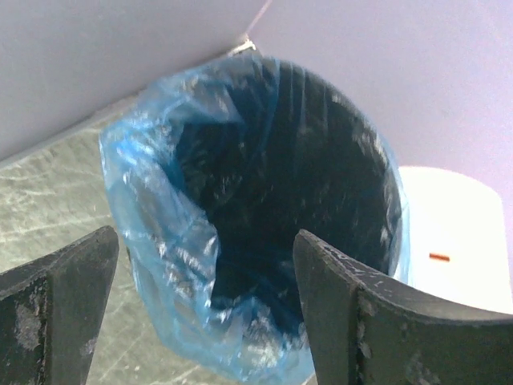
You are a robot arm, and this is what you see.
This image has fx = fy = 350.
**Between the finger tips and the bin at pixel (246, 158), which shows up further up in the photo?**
In the photo, the bin at pixel (246, 158) appears further up.

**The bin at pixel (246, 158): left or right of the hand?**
Going by the photo, right.

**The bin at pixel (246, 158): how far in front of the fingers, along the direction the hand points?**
0.206 meters forward.

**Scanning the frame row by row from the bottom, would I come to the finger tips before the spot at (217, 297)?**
No.

